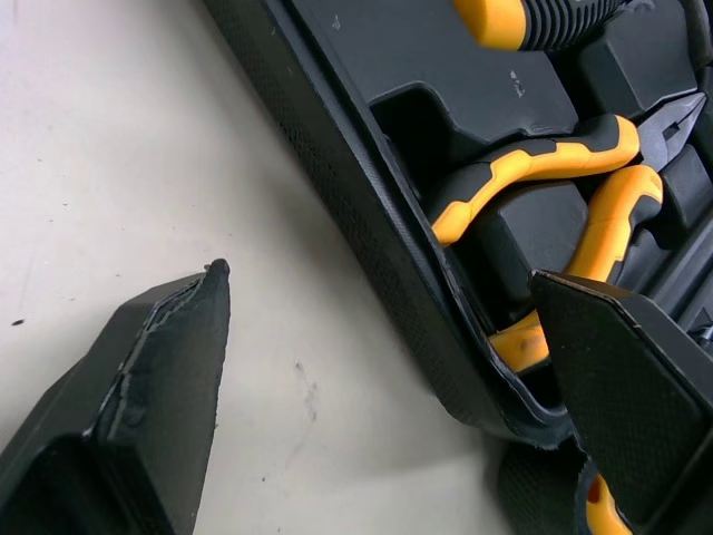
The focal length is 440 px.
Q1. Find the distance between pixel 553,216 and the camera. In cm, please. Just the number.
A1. 13.0

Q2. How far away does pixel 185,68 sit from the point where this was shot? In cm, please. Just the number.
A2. 11.3

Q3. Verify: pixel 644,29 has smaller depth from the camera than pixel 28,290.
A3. No

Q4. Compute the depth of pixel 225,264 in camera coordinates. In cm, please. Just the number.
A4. 10.1

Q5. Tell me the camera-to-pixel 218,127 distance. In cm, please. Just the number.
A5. 11.3

